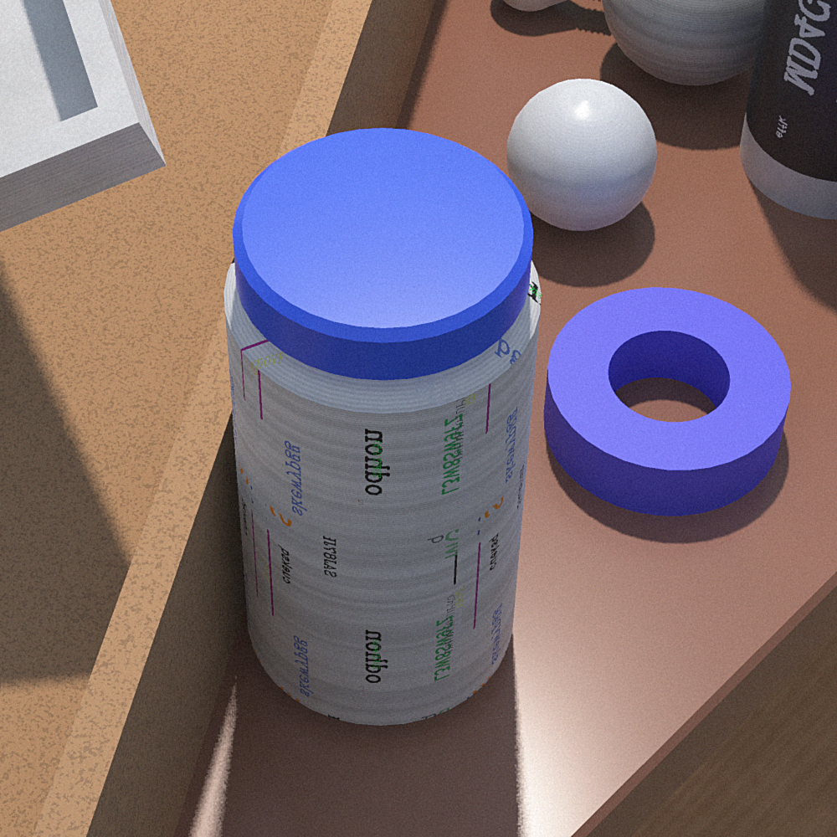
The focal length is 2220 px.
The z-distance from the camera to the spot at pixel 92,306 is 24 in.
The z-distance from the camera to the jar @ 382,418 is 17 in.
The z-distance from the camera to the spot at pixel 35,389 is 23 in.
